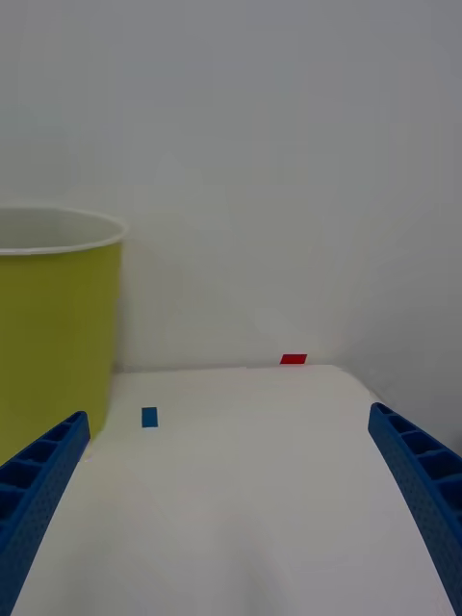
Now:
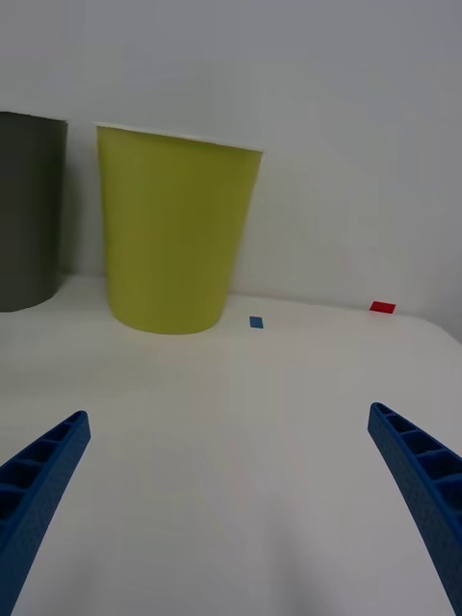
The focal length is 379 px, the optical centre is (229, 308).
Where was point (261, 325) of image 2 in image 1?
[155, 422]
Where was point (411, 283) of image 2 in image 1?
[319, 332]
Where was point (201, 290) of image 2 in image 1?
[67, 411]
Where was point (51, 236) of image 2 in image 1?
out of view
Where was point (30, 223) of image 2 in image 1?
out of view
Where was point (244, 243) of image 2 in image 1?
[129, 317]
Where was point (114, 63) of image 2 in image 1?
out of view
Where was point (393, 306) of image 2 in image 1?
[304, 356]
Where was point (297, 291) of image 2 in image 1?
[199, 357]
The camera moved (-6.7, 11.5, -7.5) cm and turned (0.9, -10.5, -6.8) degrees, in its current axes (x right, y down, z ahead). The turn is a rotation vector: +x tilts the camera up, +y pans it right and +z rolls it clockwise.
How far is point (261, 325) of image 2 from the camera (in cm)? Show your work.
Match in image 1: (155, 422)
Lens distortion: small
With the camera's turn undone = (155, 422) rotated by (-0.9, 10.5, 6.8) degrees = (212, 421)
Disparity in y = 421 − 325 = 96 px
Pixels from centre = 421 − 308 = 113 px
Depth = (focal length × move down − pixels from centre × move ahead) ÷ disparity = (379 × 11.5 − 113 × (-7.5)) ÷ 96 = (4358.5 − (-847.5)) ÷ 96 = 5206 ÷ 96 = 54.2 cm
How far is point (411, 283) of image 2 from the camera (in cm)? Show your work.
Match in image 1: (319, 332)
Lens distortion: small
With the camera's turn undone = (319, 332) rotated by (-0.9, 10.5, 6.8) degrees = (392, 355)
Disparity in y = 355 − 283 = 72 px
Pixels from centre = 355 − 308 = 47 px
Depth = (focal length × move down − pixels from centre × move ahead) ÷ disparity = (379 × 11.5 − 47 × (-7.5)) ÷ 72 = (4358.5 − (-352.5)) ÷ 72 = 4711 ÷ 72 = 65.4 cm
